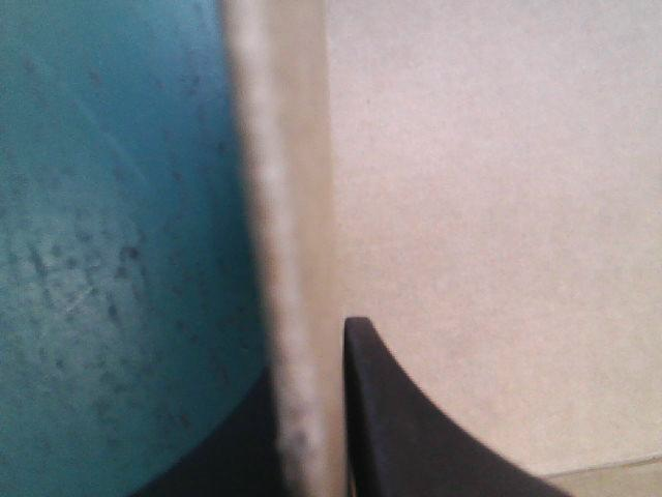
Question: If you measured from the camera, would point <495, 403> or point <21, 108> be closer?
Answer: Point <21, 108>.

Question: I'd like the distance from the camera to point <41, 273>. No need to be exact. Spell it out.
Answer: Fifteen centimetres.

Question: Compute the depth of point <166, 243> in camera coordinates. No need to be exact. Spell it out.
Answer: Fourteen centimetres.

